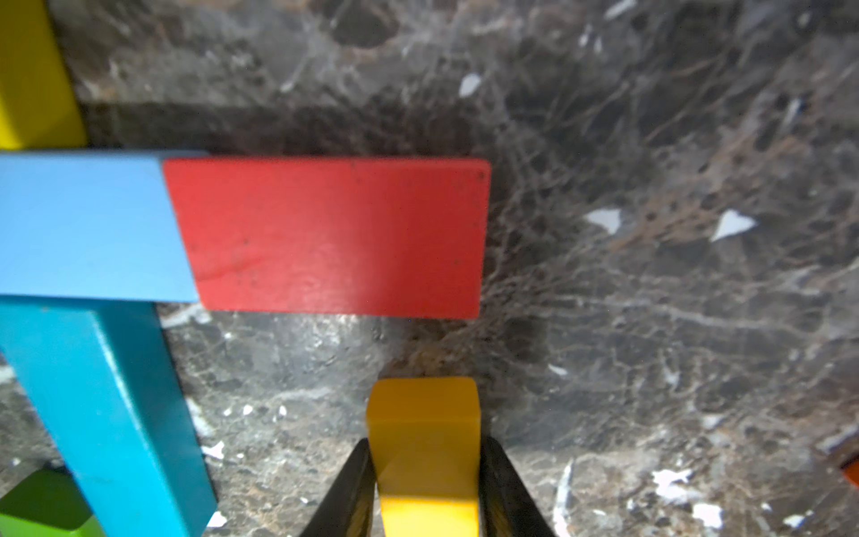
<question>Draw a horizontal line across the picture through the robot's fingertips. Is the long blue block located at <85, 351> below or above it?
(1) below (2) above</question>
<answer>2</answer>
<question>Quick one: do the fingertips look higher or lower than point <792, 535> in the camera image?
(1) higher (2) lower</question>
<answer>1</answer>
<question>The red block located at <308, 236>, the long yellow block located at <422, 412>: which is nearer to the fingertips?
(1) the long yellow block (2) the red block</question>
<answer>1</answer>
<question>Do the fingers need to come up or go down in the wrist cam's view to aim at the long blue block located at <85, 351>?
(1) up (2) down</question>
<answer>1</answer>
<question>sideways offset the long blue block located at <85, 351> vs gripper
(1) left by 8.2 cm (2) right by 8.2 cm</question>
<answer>1</answer>
